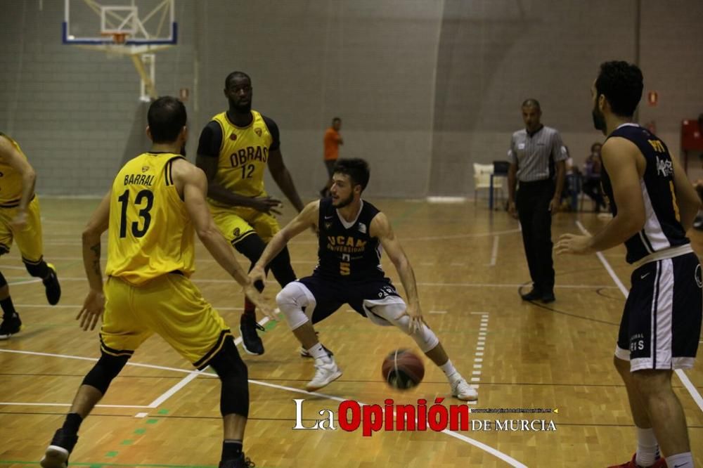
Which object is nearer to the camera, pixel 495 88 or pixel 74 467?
pixel 74 467

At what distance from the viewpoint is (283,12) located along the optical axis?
24.8 m

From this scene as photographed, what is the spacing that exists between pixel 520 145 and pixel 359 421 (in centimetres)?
494

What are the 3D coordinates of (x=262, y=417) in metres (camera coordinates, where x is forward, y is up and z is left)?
(5.59, -1.10, 0.53)

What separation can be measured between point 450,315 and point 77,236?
896 centimetres

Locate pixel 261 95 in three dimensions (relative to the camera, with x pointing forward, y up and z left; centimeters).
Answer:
(2528, 377, 246)

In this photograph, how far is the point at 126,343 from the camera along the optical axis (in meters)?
4.52

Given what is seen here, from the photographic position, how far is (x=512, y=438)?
16.9 feet

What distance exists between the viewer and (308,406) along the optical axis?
5809mm

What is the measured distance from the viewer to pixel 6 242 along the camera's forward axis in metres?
7.89

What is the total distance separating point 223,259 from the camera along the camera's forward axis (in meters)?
4.21

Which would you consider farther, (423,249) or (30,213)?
(423,249)

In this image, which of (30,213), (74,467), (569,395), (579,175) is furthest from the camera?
(579,175)

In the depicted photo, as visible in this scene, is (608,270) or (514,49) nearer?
(608,270)

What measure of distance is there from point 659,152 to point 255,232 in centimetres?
378

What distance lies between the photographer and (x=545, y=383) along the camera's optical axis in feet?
21.1

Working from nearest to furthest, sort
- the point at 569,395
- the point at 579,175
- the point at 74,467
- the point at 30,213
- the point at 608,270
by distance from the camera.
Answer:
the point at 74,467, the point at 569,395, the point at 30,213, the point at 608,270, the point at 579,175

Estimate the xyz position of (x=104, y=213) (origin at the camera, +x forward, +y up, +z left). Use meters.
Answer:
(4.45, 0.10, 1.18)

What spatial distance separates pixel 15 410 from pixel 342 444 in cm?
213

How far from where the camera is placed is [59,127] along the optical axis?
25156mm

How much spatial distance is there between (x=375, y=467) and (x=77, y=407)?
150cm

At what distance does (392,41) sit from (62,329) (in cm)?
1772

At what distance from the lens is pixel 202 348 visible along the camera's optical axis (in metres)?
4.36
